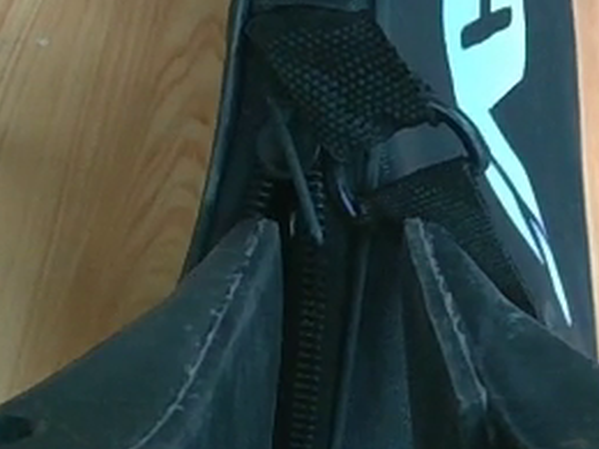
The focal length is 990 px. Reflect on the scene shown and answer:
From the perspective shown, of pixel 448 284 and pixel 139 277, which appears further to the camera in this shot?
pixel 139 277

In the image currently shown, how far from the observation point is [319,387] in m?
0.149

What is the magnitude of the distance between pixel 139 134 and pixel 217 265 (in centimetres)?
14.4

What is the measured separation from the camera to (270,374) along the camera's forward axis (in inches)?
5.60

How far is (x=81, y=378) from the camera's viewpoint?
9.3 centimetres

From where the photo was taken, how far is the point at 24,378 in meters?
0.235

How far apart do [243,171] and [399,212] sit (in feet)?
0.083

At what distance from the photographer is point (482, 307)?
0.109 m

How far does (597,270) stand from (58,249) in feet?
0.720

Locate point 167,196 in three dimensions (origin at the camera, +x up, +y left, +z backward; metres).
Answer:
(0.008, 0.035, -0.267)

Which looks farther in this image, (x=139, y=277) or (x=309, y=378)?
(x=139, y=277)

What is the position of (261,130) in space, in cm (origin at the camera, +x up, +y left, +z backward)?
(1.5, 0.6, -15.1)

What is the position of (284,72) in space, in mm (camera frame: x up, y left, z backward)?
(23, 2, -148)

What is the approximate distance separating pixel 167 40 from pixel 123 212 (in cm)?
5.2

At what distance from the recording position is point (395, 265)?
150mm

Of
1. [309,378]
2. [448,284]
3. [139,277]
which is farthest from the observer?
[139,277]

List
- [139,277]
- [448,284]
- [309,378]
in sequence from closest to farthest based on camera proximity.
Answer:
[448,284]
[309,378]
[139,277]

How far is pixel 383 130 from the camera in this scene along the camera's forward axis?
0.481 feet

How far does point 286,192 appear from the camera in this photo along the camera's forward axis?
5.93 inches

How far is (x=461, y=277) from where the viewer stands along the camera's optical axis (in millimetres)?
121
